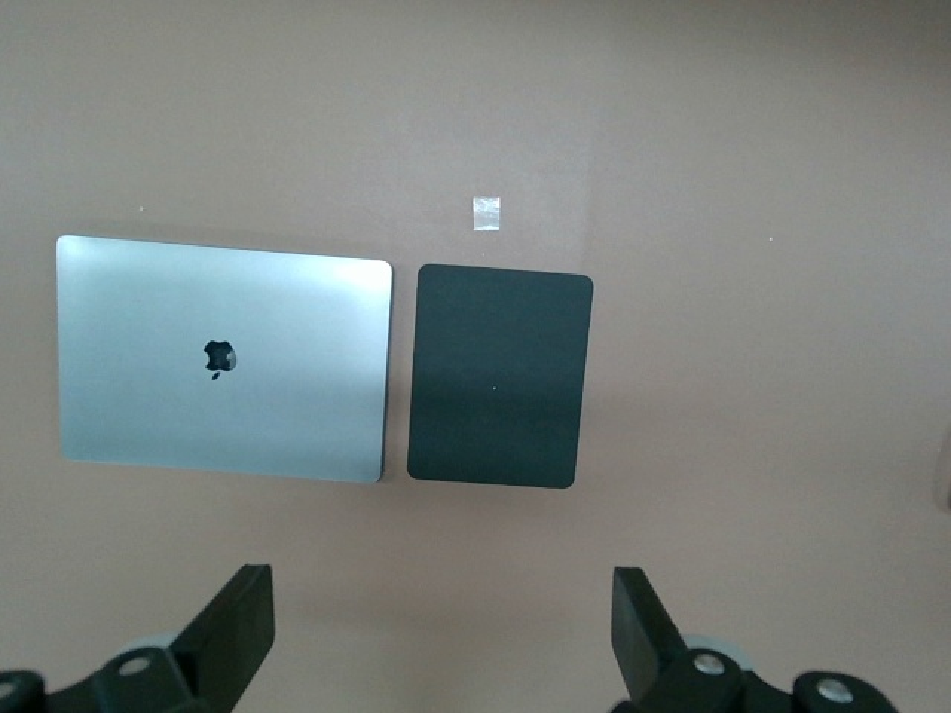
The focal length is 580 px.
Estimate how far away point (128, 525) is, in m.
0.564
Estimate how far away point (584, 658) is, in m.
0.592
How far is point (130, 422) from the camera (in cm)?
54.1
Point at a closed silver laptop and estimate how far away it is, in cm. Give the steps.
Pixel: (223, 357)
Edges: (60, 346), (387, 372)
Size in the image = √((387 - 60)² + (372 - 346)²) = 328 px
Physical size ≈ 30.5 cm
Distance = focal length × physical size / size in the image = 580 × 30.5 / 328 = 53.9 cm
